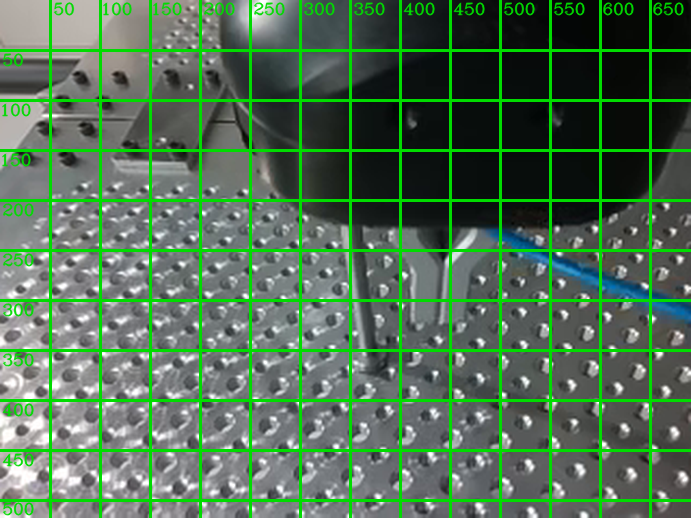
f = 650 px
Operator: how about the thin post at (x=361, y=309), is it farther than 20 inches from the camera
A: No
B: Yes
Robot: A
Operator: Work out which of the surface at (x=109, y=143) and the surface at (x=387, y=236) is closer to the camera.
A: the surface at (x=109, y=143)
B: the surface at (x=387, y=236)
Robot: B
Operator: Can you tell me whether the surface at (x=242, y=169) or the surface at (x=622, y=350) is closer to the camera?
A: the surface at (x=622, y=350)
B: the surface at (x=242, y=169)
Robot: A
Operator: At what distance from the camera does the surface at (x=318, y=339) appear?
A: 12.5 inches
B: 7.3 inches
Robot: A
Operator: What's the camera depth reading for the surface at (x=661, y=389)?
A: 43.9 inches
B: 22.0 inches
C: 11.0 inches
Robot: C
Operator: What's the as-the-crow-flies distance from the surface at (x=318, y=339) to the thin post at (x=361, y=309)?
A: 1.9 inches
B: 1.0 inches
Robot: A
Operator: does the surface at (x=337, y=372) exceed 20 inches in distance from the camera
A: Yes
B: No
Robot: B
